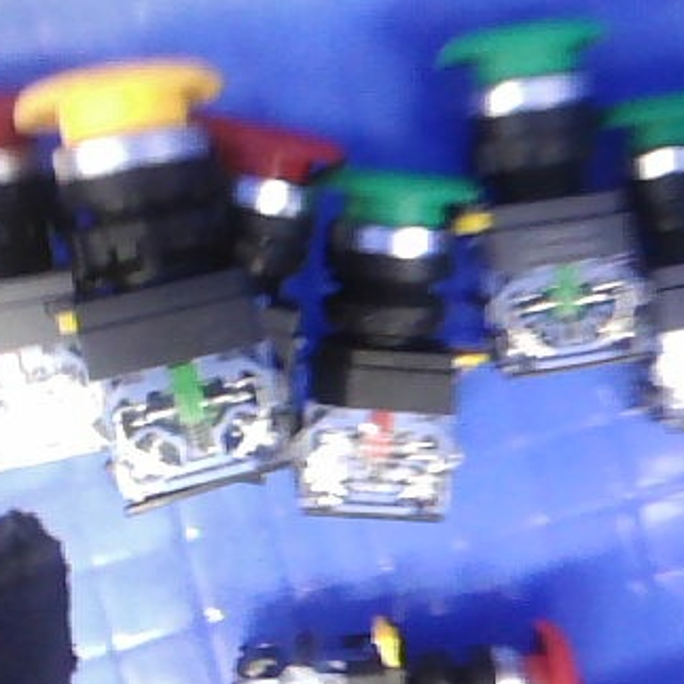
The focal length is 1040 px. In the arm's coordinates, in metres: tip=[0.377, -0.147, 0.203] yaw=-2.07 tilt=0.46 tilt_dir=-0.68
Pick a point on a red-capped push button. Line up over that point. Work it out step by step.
Red-capped push button: at (257, 151)
Going straight down, the gripper lands at: (341, 530)
Gap right in the picture ≈ -0.024 m
Gap up in the picture ≈ 0.081 m
Picture right, in the arm's axes = (cos(yaw), sin(yaw)) = (cos(-2.07), sin(-2.07)) = (-0.479, -0.878)
Picture up, in the arm's axes = (-sin(yaw), cos(yaw)) = (0.878, -0.479)
Move = gap right × picture right + gap up × picture up = -0.024 × (-0.479, -0.878) + 0.081 × (0.878, -0.479) = (0.083, -0.018) m
Target = tip + move = (0.377, -0.147) + (0.083, -0.018) = (0.460, -0.165) m
Distance to move = √(0.083² + (-0.018)²) = 0.085 m
Lined up to begin with (within 0.02 m)? 0.085 ≥ 0.02, so no
